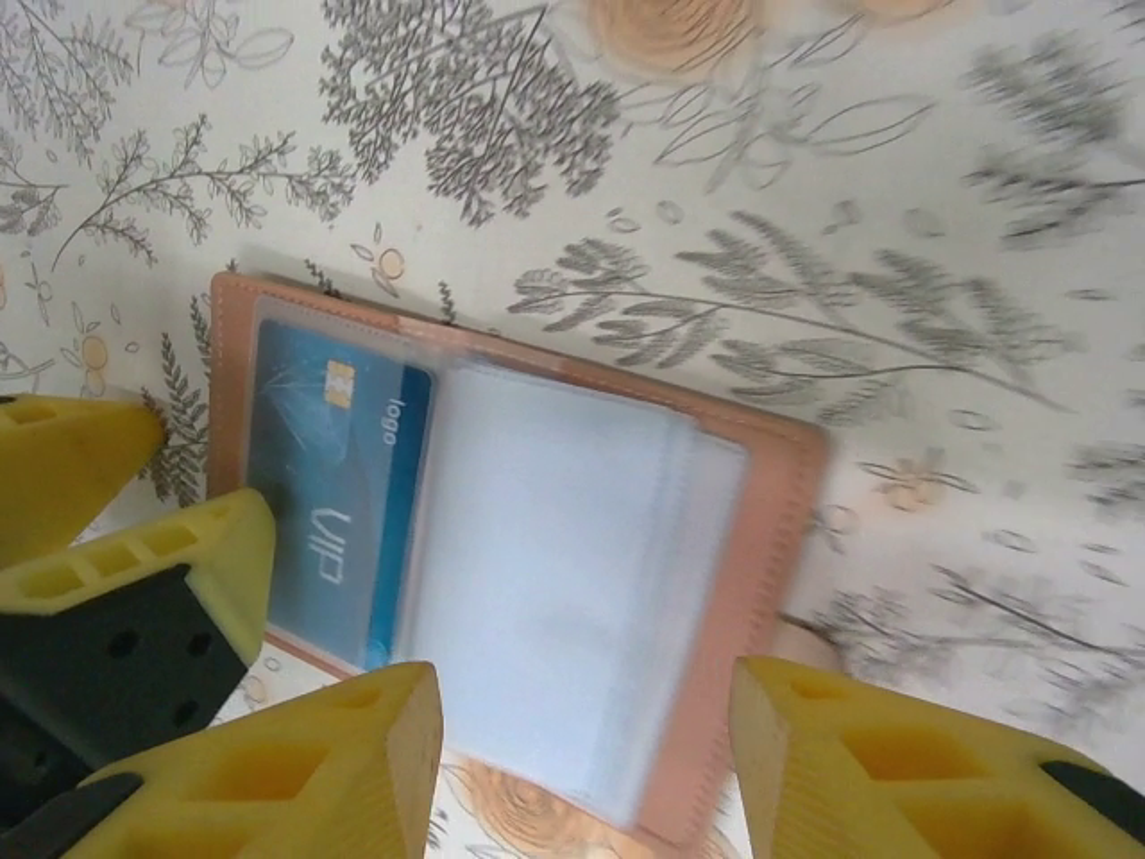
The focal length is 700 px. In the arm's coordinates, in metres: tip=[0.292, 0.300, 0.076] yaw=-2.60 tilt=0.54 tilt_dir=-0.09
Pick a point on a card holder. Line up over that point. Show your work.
Card holder: at (709, 564)
Where the gripper would land: (710, 558)
Gap right in the image ≈ -0.001 m
Gap up in the image ≈ -0.002 m
Image right, in the arm's axes = (cos(yaw), sin(yaw)) = (cos(-2.60), sin(-2.60)) = (-0.857, -0.516)
Image up, in the arm's axes = (-sin(yaw), cos(yaw)) = (0.516, -0.857)
Move = gap right × image right + gap up × image up = -0.001 × (-0.857, -0.516) + (-0.002) × (0.516, -0.857) = (0.000, 0.002) m
Goal = tip + move = (0.292, 0.300) + (0.000, 0.002) = (0.292, 0.302) m
Length of the move = √(0.000² + 0.002²) = 0.002 m
Lined up before moving (within 0.02 m)? 0.002 < 0.02, so yes
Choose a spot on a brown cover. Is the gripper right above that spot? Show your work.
Brown cover: at (789, 448)
Where the gripper would land: (710, 558)
Gap right in the image ≈ 0.016 m
Gap up in the image ≈ 0.024 m
Image right, in the arm's axes = (cos(yaw), sin(yaw)) = (cos(-2.60), sin(-2.60)) = (-0.857, -0.516)
Image up, in the arm's axes = (-sin(yaw), cos(yaw)) = (0.516, -0.857)
Move = gap right × image right + gap up × image up = 0.016 × (-0.857, -0.516) + 0.024 × (0.516, -0.857) = (-0.001, -0.029) m
Goal = tip + move = (0.292, 0.300) + (-0.001, -0.029) = (0.291, 0.271) m
Length of the move = √((-0.001)² + (-0.029)²) = 0.029 m
Lined up (within 0.02 m)? 0.029 ≥ 0.02, so no
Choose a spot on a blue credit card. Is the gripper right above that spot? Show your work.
Blue credit card: at (340, 412)
Where the gripper would land: (710, 558)
Gap right in the image ≈ -0.091 m
Gap up in the image ≈ 0.030 m
Image right, in the arm's axes = (cos(yaw), sin(yaw)) = (cos(-2.60), sin(-2.60)) = (-0.857, -0.516)
Image up, in the arm's axes = (-sin(yaw), cos(yaw)) = (0.516, -0.857)
Move = gap right × image right + gap up × image up = -0.091 × (-0.857, -0.516) + 0.030 × (0.516, -0.857) = (0.093, 0.021) m
Goal = tip + move = (0.292, 0.300) + (0.093, 0.021) = (0.385, 0.321) m
Length of the move = √(0.093² + 0.021²) = 0.095 m
Lined up (within 0.02 m)? 0.095 ≥ 0.02, so no
